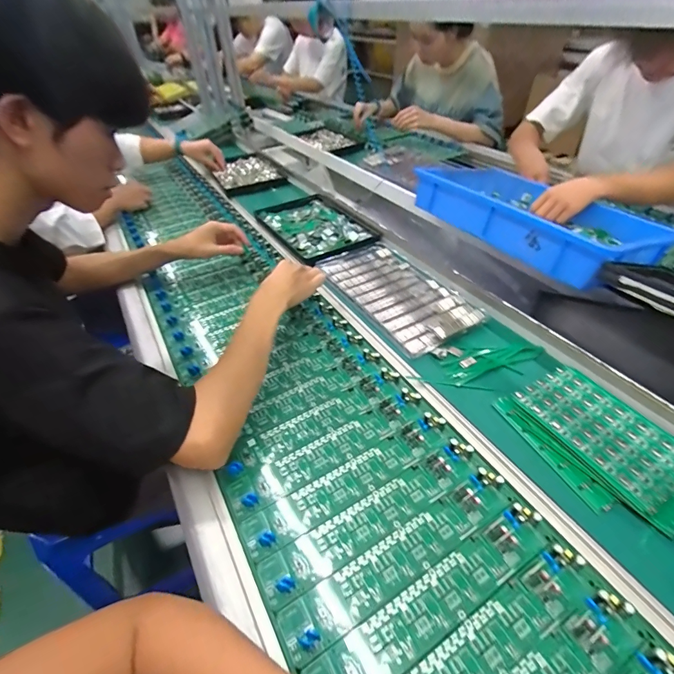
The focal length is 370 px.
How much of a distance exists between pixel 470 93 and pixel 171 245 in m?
1.299

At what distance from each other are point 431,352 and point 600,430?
23.1 cm

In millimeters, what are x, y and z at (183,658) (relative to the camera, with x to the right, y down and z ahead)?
(-115, 241, 278)

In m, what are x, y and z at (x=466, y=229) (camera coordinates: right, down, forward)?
(0.250, -0.208, 0.716)

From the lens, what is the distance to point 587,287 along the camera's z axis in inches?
23.76

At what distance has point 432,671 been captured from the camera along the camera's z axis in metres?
0.319

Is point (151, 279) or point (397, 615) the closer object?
point (397, 615)

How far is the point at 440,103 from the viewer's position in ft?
4.812

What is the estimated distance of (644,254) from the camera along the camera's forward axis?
0.619 metres

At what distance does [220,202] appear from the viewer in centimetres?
107.8

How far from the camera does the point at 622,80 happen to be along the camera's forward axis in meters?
0.878

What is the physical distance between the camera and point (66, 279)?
28.77 inches

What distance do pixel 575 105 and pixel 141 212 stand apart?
1220mm

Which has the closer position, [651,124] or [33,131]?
[33,131]

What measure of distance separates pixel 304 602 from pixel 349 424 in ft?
0.671

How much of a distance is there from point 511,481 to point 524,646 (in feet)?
0.498

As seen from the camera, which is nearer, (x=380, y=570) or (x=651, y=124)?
(x=380, y=570)

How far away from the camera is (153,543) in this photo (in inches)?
40.17

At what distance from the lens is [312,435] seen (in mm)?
494

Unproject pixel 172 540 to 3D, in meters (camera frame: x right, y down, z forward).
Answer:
(-0.457, 0.564, 1.031)

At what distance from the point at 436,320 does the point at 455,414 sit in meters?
0.177

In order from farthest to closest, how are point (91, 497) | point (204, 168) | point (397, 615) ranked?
point (204, 168), point (91, 497), point (397, 615)

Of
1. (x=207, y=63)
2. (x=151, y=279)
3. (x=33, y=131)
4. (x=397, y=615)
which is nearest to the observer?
(x=397, y=615)
